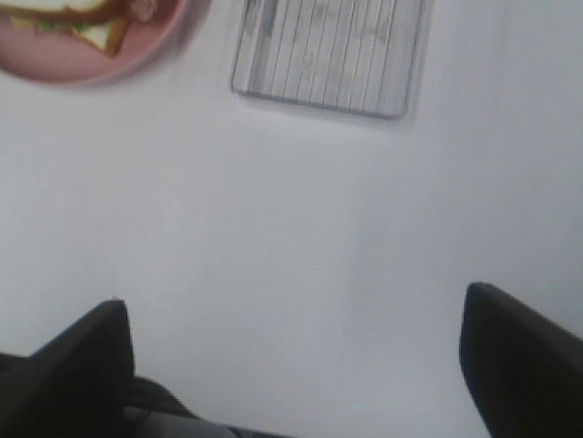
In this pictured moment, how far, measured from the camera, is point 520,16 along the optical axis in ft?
1.36

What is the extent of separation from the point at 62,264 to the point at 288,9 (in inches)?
10.81

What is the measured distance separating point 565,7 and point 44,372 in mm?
466

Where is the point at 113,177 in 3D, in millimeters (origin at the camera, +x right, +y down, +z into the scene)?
(-143, -33, 410)

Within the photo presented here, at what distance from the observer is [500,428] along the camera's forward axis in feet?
0.34

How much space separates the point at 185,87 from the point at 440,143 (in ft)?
0.69

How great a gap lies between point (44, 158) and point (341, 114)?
0.24 m

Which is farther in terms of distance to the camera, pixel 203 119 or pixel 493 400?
pixel 203 119

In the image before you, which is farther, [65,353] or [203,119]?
[203,119]

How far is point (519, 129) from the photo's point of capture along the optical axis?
0.41 meters

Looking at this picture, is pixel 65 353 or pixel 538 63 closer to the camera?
pixel 65 353

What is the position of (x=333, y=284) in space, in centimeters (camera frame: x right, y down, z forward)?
(3.2, 5.1, 40.2)

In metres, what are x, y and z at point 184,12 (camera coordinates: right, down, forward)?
(-0.085, -0.164, 0.402)

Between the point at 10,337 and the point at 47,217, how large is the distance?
9.5 centimetres

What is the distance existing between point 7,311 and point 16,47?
20.8cm

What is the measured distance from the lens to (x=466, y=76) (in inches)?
16.27

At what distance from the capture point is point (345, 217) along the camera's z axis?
1.332 feet

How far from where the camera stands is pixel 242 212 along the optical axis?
0.41 meters

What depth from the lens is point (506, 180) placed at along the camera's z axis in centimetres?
40.7

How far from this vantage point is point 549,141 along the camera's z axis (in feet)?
1.34

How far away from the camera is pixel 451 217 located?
40.5 centimetres
